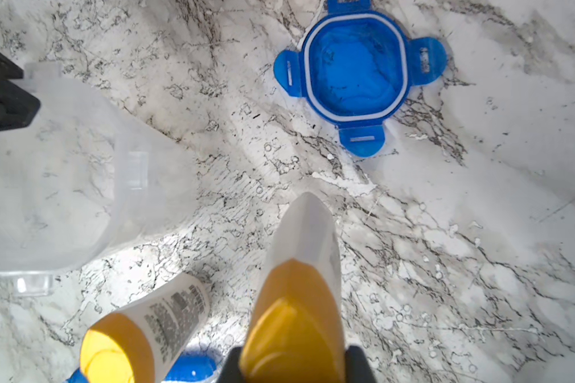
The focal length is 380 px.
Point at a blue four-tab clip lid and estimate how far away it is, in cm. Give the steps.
Position in the image: (357, 66)
Opposite edges: (319, 114), (393, 21)
Size in pixels = √((393 − 319)² + (114 − 21)²) = 119 px
Physical size ≈ 8.6 cm
Distance from the camera = focal length × physical size / size in pixels = 380 × 8.6 / 119 = 27.5 cm
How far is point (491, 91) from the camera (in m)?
0.291
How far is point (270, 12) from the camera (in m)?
0.303
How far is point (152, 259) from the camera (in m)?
0.291
